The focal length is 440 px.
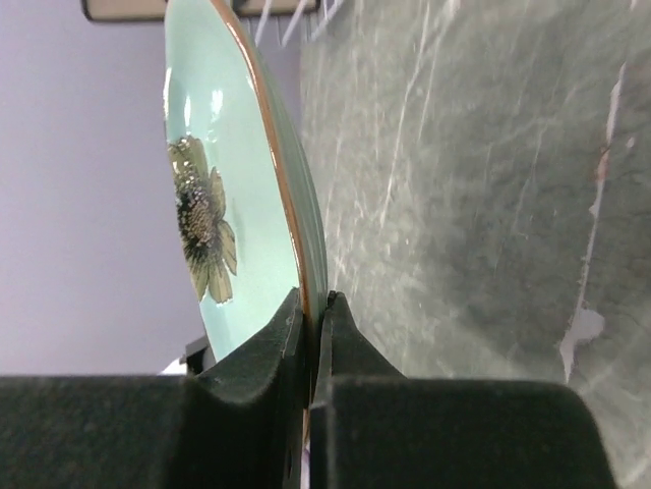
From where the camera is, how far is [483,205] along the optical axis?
0.713 feet

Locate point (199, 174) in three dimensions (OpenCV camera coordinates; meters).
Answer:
(-0.069, -0.038, 0.245)

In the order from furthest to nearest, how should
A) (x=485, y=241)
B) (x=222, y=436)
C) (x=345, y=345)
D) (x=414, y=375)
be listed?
1. (x=414, y=375)
2. (x=485, y=241)
3. (x=345, y=345)
4. (x=222, y=436)

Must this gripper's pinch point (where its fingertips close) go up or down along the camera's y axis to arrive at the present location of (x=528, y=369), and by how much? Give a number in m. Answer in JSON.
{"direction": "down", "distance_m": 0.037}

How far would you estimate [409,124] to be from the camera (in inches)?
11.47

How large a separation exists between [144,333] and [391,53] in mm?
586

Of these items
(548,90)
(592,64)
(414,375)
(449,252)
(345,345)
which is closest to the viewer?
(345,345)

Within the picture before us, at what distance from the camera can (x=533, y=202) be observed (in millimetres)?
183

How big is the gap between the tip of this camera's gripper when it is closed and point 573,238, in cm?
9.9

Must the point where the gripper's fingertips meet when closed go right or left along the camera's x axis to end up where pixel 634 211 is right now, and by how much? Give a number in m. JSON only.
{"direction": "right", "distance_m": 0.102}

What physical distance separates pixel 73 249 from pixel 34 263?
5.6cm

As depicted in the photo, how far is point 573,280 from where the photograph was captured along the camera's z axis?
165 mm

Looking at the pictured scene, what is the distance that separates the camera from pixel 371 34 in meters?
0.343

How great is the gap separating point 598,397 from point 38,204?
687 mm

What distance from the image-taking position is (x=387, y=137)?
0.328m

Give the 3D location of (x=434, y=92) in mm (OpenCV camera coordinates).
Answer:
(64, -89, 257)

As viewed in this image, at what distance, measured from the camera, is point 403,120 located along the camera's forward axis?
0.300m

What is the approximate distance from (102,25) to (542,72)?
598mm

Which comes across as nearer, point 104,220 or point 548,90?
point 548,90

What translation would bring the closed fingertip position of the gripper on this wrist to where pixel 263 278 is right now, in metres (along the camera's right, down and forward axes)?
(-0.026, -0.002, 0.059)

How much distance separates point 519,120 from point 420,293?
0.136 metres

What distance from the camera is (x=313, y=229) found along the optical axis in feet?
0.403

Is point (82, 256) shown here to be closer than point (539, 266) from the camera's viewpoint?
No

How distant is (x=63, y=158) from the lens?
61.0 centimetres

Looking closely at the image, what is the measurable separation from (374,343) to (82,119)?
503 mm

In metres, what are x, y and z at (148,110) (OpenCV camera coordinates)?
(-0.248, -0.187, 0.621)

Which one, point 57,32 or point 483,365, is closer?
point 483,365
